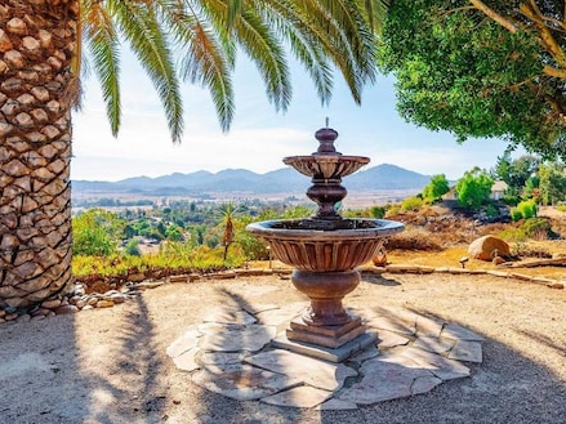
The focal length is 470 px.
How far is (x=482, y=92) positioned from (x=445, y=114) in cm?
110

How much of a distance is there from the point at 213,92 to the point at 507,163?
22.1 meters

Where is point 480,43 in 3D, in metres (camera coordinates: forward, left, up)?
(6.45, -2.85, 2.44)

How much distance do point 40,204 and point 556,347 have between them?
5630 millimetres

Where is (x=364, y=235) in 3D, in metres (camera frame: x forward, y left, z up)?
(3.78, -0.66, -0.19)

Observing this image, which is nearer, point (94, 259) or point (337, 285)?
point (337, 285)

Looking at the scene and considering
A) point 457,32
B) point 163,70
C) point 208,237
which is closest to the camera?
point 457,32

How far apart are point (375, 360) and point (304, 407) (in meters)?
0.98

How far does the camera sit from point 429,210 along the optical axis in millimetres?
17880

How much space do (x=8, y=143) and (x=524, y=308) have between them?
623cm

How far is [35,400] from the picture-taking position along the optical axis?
3447mm

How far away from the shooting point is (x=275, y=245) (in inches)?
160

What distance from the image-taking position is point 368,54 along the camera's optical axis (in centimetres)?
630

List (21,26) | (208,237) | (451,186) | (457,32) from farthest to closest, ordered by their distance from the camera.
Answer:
1. (451,186)
2. (208,237)
3. (457,32)
4. (21,26)

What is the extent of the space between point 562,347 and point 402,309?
172 centimetres

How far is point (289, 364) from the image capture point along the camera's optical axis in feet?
12.7

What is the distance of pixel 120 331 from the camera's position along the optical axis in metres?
4.91

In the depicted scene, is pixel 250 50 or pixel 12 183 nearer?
pixel 12 183

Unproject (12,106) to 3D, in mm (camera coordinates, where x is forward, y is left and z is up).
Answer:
(5525, 2998, 1189)

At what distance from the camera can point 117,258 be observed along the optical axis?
29.7ft

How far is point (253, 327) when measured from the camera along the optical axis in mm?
4820

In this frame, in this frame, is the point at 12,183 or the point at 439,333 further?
the point at 12,183

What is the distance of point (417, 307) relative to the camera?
5.54 meters
